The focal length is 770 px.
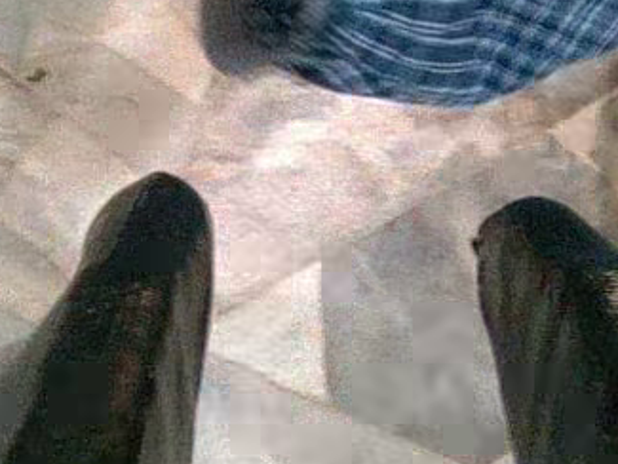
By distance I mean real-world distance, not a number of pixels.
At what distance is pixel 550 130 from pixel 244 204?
1.484 ft

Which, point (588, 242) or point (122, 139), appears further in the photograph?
point (122, 139)

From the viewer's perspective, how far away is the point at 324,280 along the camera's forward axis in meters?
0.896

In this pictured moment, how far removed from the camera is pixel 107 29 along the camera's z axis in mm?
967

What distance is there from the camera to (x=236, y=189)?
918 mm

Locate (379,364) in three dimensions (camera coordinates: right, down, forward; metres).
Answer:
(0.078, 0.147, 0.871)

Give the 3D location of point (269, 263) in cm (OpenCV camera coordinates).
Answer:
(-4.7, 3.5, 88.9)

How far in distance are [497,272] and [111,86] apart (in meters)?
0.896

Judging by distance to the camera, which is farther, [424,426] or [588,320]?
[424,426]

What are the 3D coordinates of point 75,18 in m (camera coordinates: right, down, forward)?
(-0.301, -0.275, 0.965)

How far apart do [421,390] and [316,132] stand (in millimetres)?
343

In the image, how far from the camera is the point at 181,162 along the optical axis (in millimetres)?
915

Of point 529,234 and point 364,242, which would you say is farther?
point 364,242

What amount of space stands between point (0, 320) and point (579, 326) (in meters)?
0.799

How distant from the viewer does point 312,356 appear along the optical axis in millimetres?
857

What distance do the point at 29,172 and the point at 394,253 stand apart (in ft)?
1.436

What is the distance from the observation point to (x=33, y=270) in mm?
819

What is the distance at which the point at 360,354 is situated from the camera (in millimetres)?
871

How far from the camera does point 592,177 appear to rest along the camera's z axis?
1.046 m

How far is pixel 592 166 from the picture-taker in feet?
3.457

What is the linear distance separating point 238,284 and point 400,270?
7.73 inches
